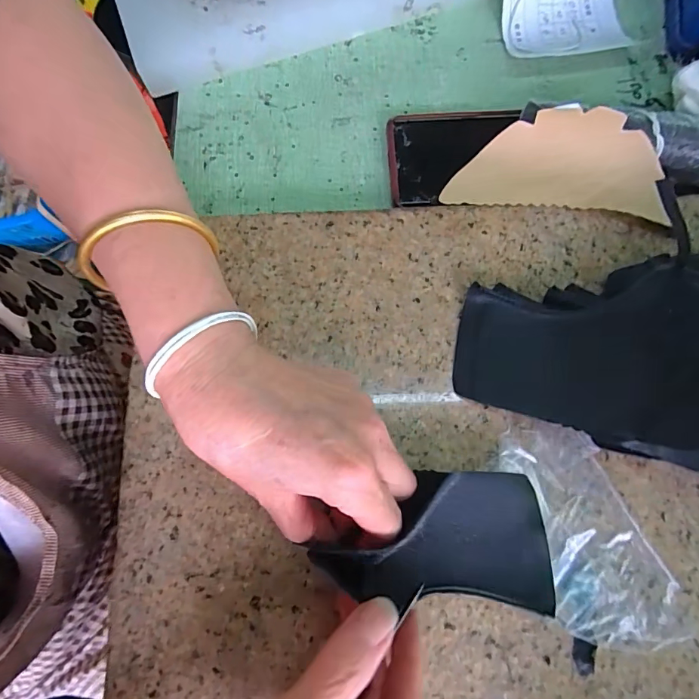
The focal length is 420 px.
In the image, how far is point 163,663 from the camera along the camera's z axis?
0.697 feet

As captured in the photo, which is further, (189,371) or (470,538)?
(470,538)

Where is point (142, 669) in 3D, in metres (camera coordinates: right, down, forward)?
(-0.104, 0.160, 0.212)

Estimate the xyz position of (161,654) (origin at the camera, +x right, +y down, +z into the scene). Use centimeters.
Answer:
(-9.5, 15.4, 21.3)

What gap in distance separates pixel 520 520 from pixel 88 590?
11.69 inches

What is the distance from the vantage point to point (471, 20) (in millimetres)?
336

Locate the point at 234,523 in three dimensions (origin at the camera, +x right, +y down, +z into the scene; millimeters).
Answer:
(-62, 94, 228)

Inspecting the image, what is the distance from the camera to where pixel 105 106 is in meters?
0.19

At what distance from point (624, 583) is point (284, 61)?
408mm

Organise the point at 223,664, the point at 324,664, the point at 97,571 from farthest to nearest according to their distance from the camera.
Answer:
the point at 97,571 → the point at 223,664 → the point at 324,664

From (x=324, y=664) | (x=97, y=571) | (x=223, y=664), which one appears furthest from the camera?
(x=97, y=571)

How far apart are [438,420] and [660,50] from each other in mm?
341

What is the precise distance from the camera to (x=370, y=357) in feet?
0.82

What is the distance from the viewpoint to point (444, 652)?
21.3 centimetres

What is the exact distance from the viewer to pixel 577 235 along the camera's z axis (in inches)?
10.56

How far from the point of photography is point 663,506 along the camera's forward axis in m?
0.23

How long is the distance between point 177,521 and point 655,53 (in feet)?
1.54

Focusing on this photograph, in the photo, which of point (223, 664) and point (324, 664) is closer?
point (324, 664)

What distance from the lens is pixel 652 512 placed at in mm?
228

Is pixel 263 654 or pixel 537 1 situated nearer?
pixel 263 654

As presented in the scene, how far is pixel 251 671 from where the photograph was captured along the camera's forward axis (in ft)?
0.69

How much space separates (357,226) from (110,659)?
0.892ft

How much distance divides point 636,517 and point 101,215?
11.81 inches
